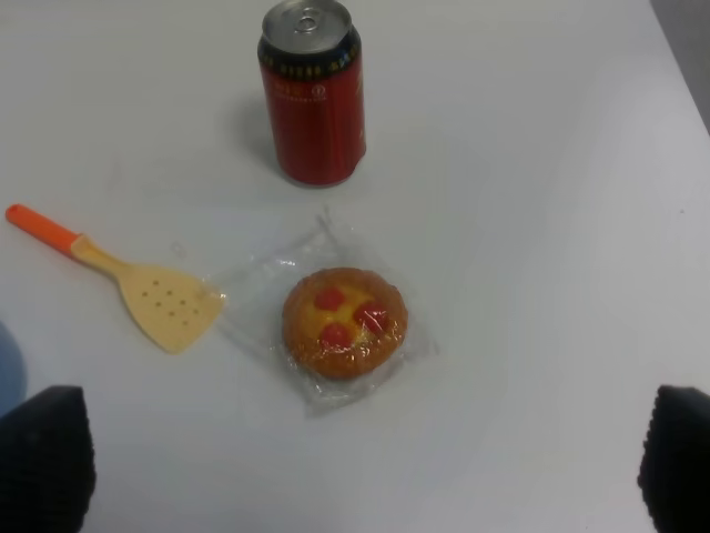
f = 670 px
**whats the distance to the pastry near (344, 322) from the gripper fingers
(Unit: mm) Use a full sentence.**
Measured at the fingertips, my distance to the pastry near (344, 322) is 266 mm.

